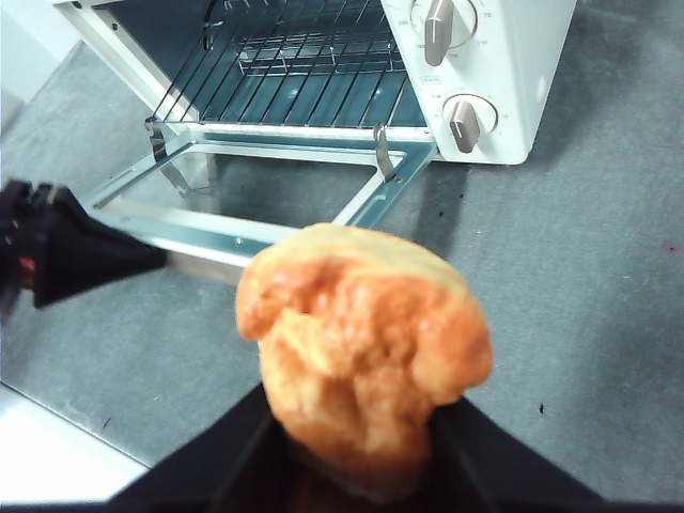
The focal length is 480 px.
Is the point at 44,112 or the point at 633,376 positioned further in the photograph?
the point at 44,112

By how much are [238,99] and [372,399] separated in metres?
0.488

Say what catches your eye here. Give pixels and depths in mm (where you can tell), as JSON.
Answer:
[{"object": "wire rack", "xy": [299, 75]}, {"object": "golden-orange bread", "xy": [363, 342], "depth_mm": 80}, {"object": "oven", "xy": [513, 64], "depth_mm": 276}]

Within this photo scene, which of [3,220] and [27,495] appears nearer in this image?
[3,220]

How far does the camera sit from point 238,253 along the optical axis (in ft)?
0.958

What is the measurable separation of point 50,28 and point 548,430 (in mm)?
988

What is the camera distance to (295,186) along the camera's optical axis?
466 mm

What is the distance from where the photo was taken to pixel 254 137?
46.5 centimetres

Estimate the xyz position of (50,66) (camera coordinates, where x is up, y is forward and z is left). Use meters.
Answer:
(0.330, 0.845, 0.525)

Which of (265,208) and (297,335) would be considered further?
(265,208)

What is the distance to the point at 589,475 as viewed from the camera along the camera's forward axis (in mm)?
264

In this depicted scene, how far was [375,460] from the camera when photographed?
8.1 centimetres

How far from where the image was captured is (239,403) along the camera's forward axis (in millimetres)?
95

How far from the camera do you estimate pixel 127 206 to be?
0.408m

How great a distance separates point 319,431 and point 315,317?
19 mm

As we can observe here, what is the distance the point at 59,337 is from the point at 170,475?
19.72 inches

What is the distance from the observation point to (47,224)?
0.975 ft

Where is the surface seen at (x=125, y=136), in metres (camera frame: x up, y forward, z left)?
(0.156, 0.635, 0.295)
